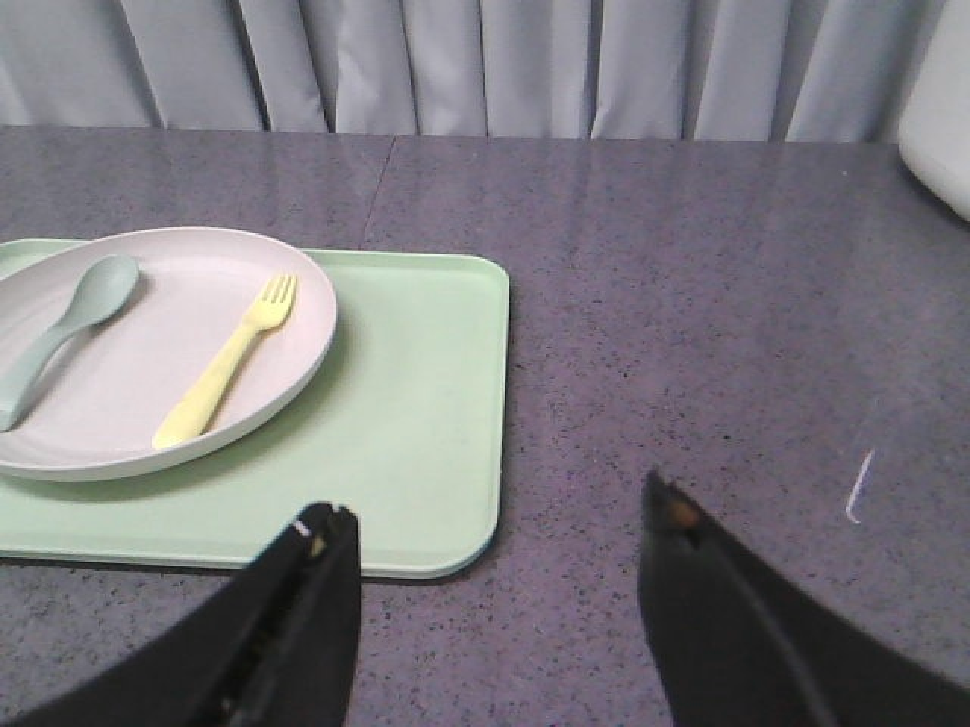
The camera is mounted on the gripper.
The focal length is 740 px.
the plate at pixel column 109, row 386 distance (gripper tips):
38.8 cm
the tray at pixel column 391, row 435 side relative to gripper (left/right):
Left
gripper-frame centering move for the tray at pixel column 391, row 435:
5.3 cm to the left, 11.8 cm down
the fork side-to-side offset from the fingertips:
16.0 cm to the left
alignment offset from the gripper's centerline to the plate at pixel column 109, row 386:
22.1 cm to the left, 10.5 cm down
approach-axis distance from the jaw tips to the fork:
25.9 cm
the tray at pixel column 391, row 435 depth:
40.7 cm
